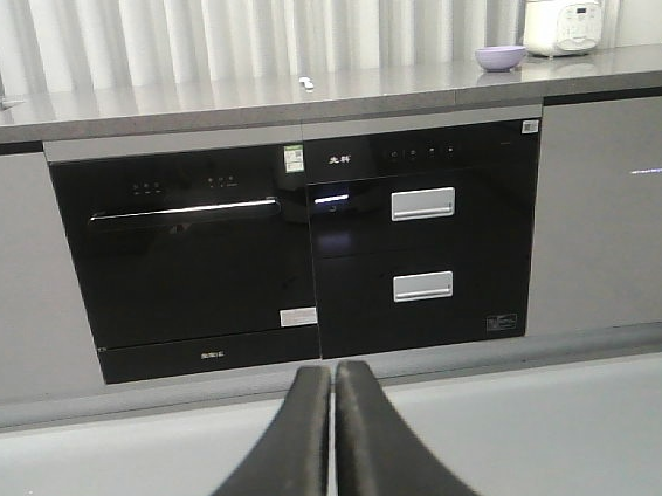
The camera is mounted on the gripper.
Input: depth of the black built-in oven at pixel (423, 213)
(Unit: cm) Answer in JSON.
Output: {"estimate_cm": 149.5}
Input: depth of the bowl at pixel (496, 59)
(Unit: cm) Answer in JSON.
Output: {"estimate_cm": 154.2}
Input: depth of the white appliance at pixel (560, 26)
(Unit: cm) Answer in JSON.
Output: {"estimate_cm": 174.0}
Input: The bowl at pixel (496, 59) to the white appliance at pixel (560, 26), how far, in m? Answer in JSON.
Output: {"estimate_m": 0.357}
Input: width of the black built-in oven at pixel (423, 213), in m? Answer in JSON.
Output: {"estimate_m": 0.582}
